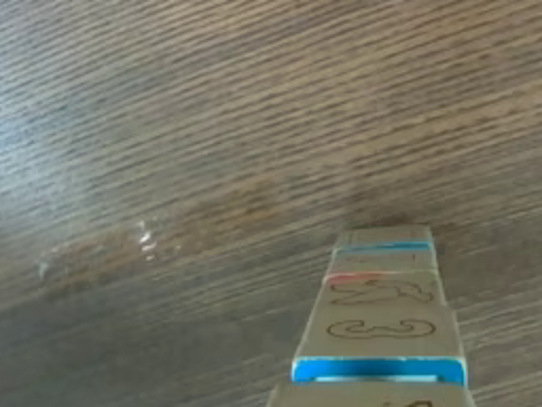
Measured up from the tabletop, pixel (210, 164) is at 0.0 cm.
